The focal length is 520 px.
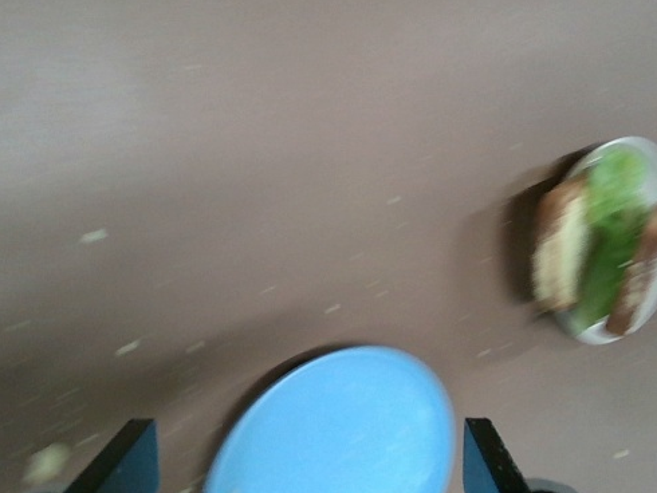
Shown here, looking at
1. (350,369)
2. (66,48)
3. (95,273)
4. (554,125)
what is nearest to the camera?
(66,48)

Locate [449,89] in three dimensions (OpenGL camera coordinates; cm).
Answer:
(9.5, 12.3, -39.9)

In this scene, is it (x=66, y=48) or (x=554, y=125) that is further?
(x=554, y=125)

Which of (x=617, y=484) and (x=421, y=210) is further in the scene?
(x=617, y=484)

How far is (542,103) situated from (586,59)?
72 mm

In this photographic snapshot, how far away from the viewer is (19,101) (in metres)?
0.27

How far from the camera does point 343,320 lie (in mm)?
383

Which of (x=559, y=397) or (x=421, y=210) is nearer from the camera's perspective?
(x=421, y=210)

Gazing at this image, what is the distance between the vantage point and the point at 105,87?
28.9 cm

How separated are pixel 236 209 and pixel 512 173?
246 mm

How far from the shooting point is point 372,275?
0.39 m

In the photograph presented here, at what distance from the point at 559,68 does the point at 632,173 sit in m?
0.11

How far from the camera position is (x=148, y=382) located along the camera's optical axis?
323 mm

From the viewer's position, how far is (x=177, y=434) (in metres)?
0.34

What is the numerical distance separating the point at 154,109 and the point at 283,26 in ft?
0.33

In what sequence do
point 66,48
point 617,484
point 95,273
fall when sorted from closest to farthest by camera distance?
point 66,48 → point 95,273 → point 617,484

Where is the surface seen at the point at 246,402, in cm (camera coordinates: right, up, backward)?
(-5.5, -10.5, -35.5)

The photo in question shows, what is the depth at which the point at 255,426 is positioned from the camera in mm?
353

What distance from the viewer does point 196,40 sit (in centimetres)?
30.7

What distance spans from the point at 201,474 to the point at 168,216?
172mm

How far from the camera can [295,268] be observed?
0.36 m

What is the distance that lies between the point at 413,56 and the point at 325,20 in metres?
0.08

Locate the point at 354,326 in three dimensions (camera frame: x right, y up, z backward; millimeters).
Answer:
(20, -59, -388)
